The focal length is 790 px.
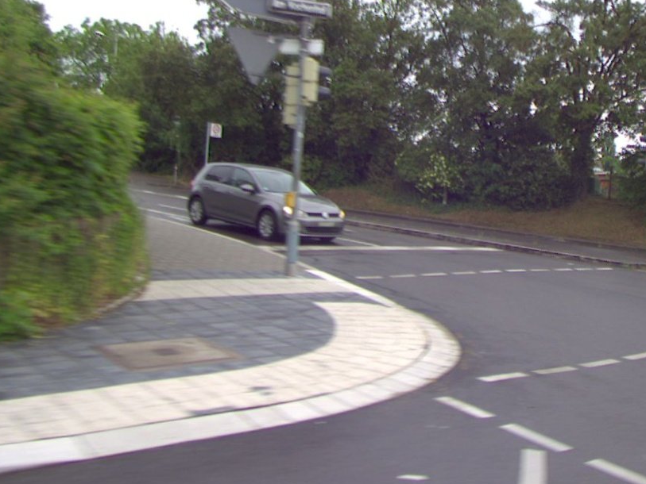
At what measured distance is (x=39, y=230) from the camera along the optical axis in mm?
7706

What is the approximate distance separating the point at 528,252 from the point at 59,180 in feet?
40.0

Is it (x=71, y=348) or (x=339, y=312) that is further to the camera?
(x=339, y=312)

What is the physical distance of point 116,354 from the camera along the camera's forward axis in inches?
258

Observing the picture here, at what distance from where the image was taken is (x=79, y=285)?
814 cm

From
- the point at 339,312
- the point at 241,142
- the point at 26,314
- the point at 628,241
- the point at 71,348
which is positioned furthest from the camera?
the point at 241,142

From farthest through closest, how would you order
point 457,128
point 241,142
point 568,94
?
point 241,142
point 457,128
point 568,94

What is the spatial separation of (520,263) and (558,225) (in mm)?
15428

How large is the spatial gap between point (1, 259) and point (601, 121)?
96.3ft

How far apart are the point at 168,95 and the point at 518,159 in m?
16.5

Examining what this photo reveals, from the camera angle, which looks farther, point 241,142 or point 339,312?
point 241,142

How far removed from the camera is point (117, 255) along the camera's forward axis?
902cm

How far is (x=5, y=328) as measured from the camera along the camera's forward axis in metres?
7.16

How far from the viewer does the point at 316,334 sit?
766 cm

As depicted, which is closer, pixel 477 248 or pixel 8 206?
pixel 8 206

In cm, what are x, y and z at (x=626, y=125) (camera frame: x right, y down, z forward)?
(1278, -471, 3190)

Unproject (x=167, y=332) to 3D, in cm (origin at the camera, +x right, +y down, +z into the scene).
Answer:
(-141, 80, 749)

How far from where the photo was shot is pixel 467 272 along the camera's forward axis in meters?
13.1

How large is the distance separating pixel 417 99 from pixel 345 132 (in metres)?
3.56

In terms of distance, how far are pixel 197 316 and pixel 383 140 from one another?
28490mm

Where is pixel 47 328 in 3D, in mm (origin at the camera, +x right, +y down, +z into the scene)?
(-2486, 753, 7578)

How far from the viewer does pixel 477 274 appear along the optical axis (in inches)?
511

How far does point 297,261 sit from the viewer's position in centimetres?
1279
